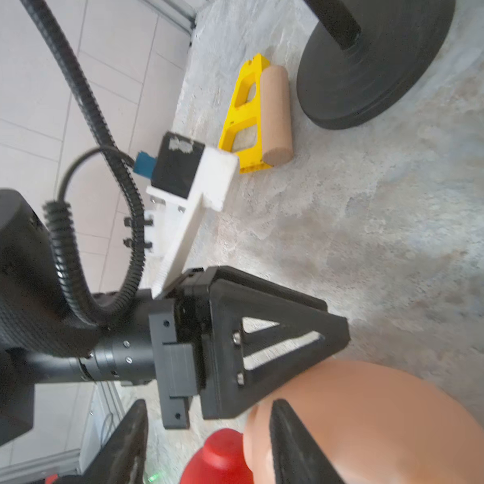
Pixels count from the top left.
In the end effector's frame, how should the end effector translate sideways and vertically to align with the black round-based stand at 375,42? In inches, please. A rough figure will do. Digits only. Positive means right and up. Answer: (5, 5)
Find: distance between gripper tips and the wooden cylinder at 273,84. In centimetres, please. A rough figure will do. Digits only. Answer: 29
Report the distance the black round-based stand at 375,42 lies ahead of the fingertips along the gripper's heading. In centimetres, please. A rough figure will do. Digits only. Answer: 19
